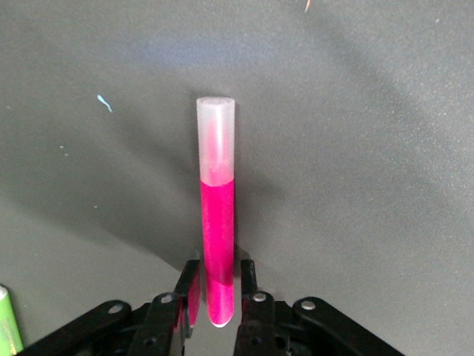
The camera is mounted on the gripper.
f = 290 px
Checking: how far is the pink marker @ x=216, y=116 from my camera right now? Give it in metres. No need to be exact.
The camera is 0.11 metres from the pink marker @ x=216, y=116.

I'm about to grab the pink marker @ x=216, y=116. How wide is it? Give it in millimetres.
Roughly 14 millimetres.

